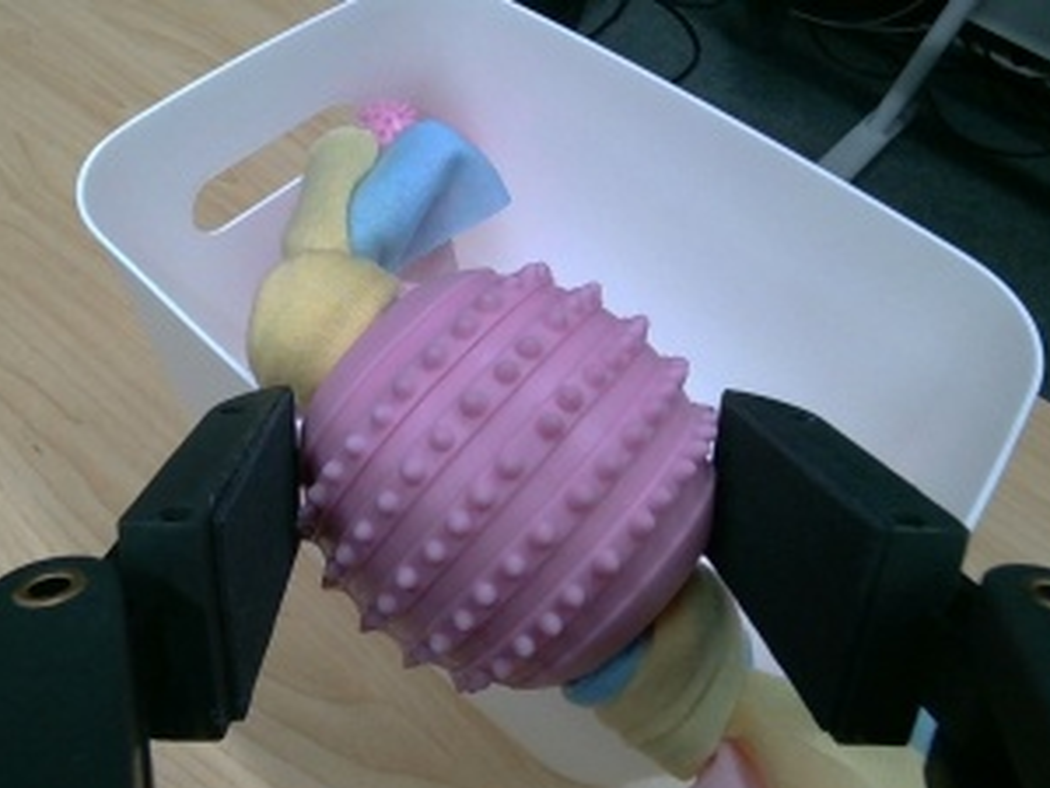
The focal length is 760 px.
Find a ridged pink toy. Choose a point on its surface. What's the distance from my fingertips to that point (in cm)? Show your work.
Where the fingertips would meet: at (503, 464), depth ≈ 11.2 cm
Ridged pink toy: at (509, 432), depth ≈ 8.9 cm
Forward = object depth - fingertip depth = 8.9 - 11.2 = -2.3 cm
Right of the fingertips ≈ -0.1 cm
Down from the fingertips ≈ -0.5 cm
Distance = sqrt(forward^2 + right^2 + down^2) = sqrt((-2.3)^2 + (-0.1)^2 + (-0.5)^2) = 2.4 cm
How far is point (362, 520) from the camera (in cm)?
9.3
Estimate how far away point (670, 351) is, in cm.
33.8
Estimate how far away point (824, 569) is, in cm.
7.6
